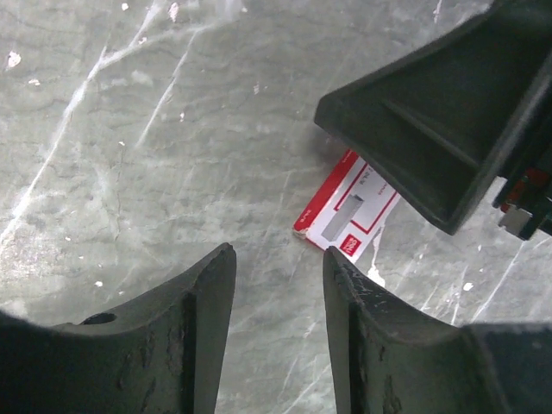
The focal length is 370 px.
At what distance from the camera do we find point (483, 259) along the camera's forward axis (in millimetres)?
256

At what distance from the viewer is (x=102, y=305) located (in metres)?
0.185

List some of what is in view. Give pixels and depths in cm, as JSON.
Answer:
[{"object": "box", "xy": [351, 208], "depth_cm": 19.8}]

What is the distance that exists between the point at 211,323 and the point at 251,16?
0.469ft

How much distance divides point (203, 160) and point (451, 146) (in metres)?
0.114

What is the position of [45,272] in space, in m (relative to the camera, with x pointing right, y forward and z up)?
(-0.106, 0.174, -0.030)

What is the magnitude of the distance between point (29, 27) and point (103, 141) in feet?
0.168

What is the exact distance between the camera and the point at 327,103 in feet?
0.508

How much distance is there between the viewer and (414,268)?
0.783ft

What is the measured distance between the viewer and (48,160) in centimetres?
16.5

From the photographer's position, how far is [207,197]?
18.9 centimetres

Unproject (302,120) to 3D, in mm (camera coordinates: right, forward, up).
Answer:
(14, 195, 45)

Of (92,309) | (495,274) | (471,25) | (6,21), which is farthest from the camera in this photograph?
(495,274)

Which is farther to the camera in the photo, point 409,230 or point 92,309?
point 409,230

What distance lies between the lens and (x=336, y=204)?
19.6cm

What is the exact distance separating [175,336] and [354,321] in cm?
3.6

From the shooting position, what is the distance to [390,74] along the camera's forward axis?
133 millimetres

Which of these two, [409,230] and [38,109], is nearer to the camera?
[38,109]
